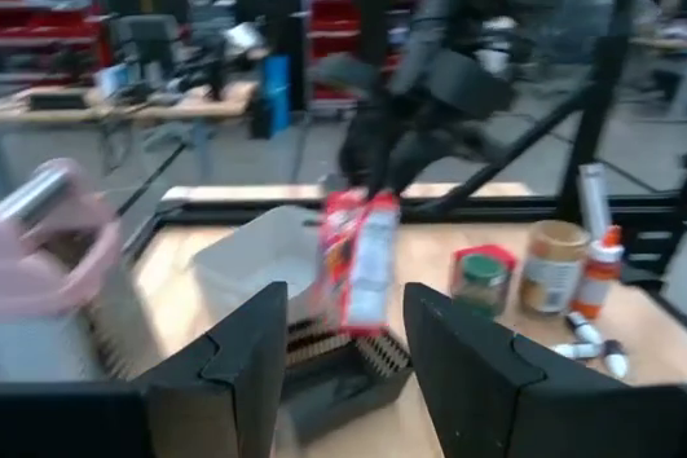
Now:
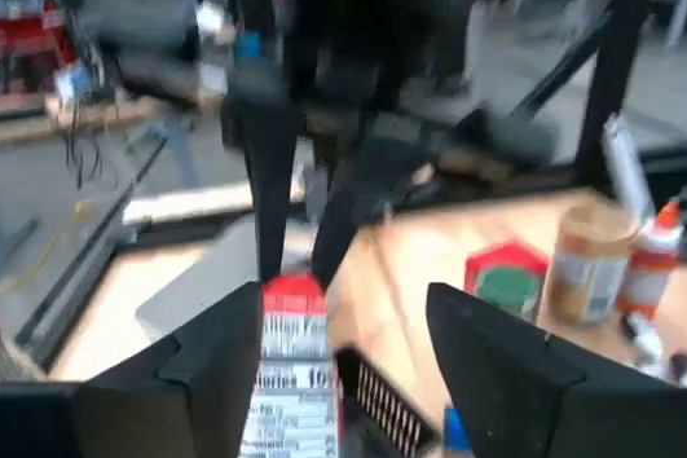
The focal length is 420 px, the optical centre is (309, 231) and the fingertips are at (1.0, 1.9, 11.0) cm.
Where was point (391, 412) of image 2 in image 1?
[384, 350]
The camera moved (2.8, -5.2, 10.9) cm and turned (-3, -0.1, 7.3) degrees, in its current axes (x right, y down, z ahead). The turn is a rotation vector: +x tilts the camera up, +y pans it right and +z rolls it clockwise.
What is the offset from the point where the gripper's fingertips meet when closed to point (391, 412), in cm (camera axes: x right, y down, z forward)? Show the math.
Same point in image 1: (384, 350)
Lens distortion: small
With the camera's turn undone = (384, 350) rotated by (3, 0.1, -7.3) degrees = (397, 316)
Parallax in y = 316 - 412 = -96 px
Pixels from centre = 316 - 231 = 85 px
Depth = (focal length * move down - pixels from centre * move ahead) / parallax = (420 * (-5.2) - 85 * 10.9) / (-96) = (-2184 - 926.5) / (-96) = -3110.5 / (-96) = 32.4 cm
Right of the camera = (x - centre x) * depth / focal length = (391 - 309) * 32.4 / 420 = 6.3 cm
Down from the camera = (y - centre y) * depth / focal length = (412 - 231) * 32.4 / 420 = 14.0 cm
Offset = (right, down, depth) - fingertips = (6.3, 14.0, 32.4) - (1.0, 1.9, 11.0) = (5.3, 12.1, 21.4) cm
Would closing now pinch that exact spot? no
